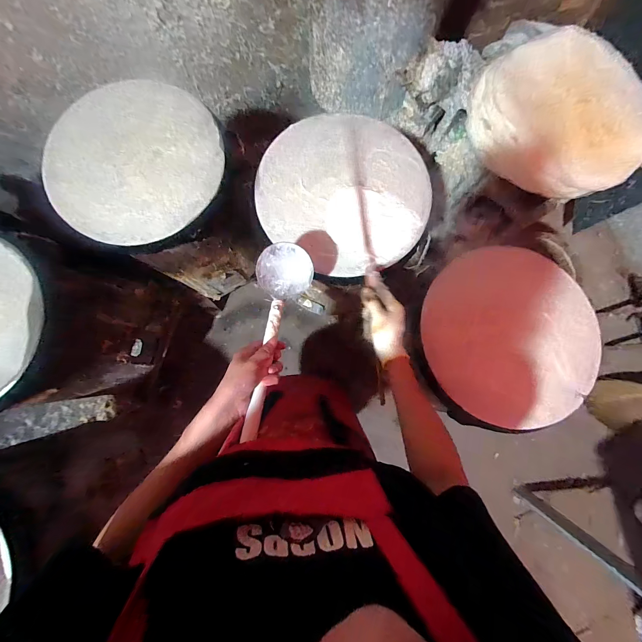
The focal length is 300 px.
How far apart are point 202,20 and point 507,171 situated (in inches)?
39.35

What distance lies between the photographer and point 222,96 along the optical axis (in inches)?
46.67

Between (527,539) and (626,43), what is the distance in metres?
2.13

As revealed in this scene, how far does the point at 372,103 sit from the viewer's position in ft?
3.03

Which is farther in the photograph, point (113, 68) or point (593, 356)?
point (113, 68)

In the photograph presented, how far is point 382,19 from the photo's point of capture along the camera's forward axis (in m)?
0.72

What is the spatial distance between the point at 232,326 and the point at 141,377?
0.51m

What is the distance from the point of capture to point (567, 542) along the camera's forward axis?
49.68 inches

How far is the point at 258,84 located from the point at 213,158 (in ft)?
2.59

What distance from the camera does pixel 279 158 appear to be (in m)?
0.66

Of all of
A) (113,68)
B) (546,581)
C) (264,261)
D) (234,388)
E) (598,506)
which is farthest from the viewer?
(598,506)

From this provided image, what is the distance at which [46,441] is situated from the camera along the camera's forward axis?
3.001 feet

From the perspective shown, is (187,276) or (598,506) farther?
(598,506)

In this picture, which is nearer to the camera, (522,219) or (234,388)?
(234,388)

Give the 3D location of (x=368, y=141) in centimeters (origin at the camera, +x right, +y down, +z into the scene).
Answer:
(10.3, -39.1, 66.0)

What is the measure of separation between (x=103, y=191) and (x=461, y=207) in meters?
1.03

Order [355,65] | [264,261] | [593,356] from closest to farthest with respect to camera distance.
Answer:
[264,261], [593,356], [355,65]

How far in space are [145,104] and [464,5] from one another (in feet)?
4.53

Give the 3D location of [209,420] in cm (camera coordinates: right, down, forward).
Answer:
(-14.1, 12.6, 38.1)

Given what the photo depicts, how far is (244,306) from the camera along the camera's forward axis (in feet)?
5.04

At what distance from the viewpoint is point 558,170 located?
26.21 inches

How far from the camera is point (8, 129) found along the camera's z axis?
1178mm

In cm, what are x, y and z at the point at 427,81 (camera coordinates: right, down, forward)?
(29.0, -64.8, 81.8)
